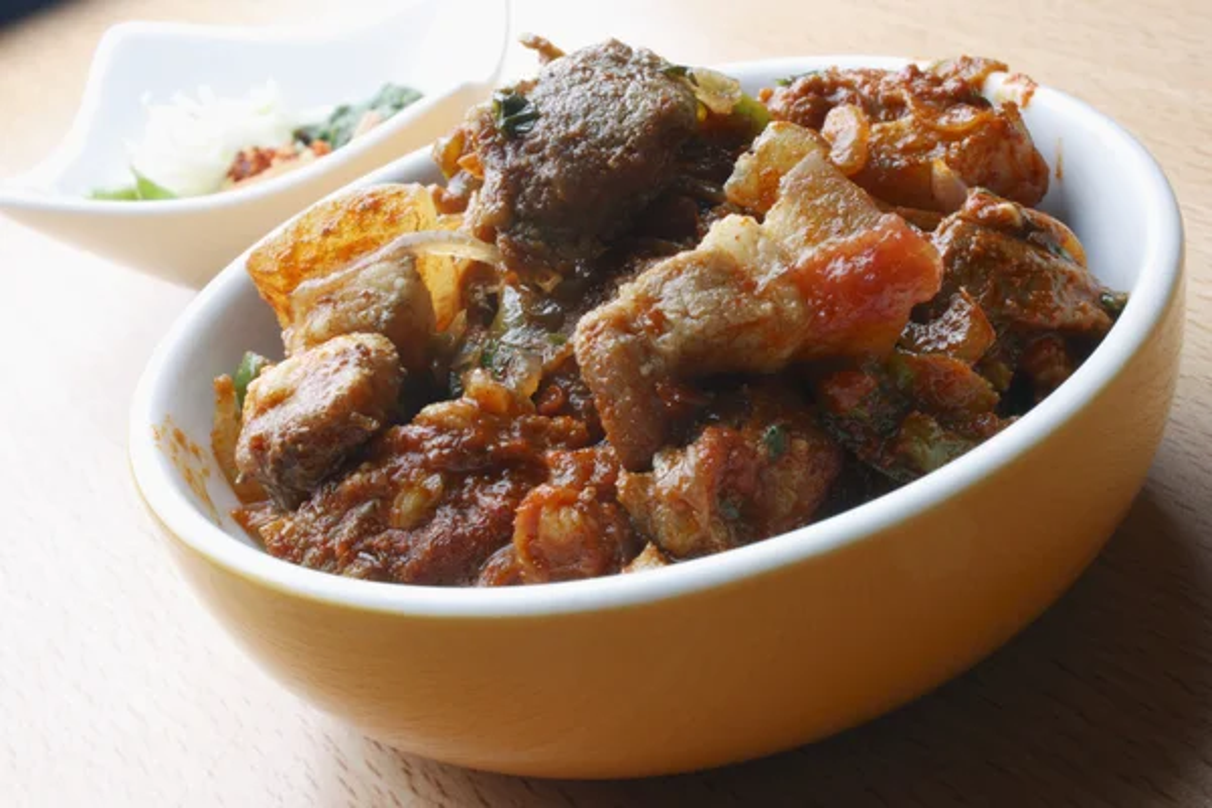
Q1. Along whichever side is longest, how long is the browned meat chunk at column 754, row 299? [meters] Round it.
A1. Around 0.05 m.

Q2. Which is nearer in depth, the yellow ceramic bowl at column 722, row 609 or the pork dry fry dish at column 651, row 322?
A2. The yellow ceramic bowl.

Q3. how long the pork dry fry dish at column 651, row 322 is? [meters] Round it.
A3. Around 0.13 m.

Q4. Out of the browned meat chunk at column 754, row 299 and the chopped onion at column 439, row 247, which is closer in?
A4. The browned meat chunk.

